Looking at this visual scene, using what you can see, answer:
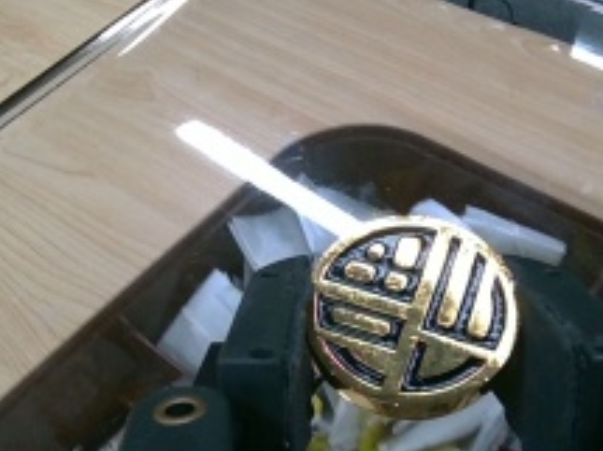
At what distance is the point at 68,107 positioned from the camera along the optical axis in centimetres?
38.0

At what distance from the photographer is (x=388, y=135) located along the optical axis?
247mm

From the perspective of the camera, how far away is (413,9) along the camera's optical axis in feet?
1.357

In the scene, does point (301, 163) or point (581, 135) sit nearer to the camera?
point (301, 163)

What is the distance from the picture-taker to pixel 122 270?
29.7cm

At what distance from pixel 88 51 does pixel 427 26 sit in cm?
22.2

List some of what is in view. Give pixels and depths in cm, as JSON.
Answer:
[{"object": "round gold-and-black coin-like disc", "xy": [410, 315], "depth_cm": 8.2}]

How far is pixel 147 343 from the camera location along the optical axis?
207 millimetres

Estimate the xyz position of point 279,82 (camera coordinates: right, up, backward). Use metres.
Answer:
(-0.013, 0.086, -0.378)

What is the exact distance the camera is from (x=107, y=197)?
1.080 feet

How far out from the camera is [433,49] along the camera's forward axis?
0.385 metres

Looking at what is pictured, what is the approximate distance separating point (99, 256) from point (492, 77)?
0.800 ft

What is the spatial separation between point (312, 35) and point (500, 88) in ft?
0.419

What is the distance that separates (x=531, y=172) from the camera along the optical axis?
1.022 feet

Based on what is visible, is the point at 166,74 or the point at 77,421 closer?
the point at 77,421

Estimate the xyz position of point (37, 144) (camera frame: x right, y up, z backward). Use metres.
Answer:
(-0.148, 0.046, -0.362)

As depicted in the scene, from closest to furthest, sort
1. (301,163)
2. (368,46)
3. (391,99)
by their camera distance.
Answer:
(301,163), (391,99), (368,46)

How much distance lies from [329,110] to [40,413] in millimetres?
226
